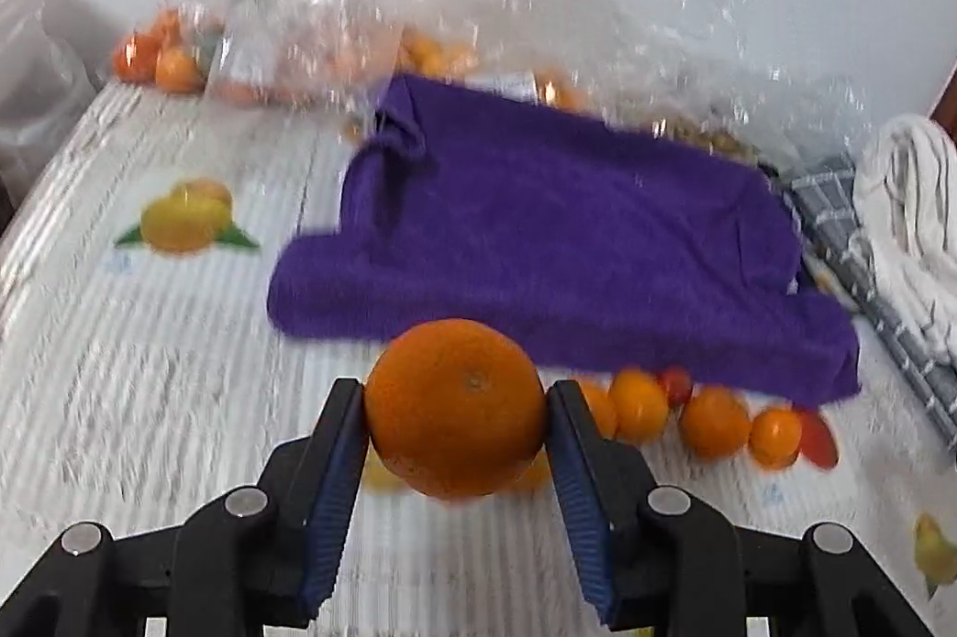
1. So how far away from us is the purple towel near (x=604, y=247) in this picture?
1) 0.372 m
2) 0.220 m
1
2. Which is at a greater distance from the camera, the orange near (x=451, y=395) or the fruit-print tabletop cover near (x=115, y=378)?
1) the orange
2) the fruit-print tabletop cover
2
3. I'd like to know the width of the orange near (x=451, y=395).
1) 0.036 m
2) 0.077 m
1
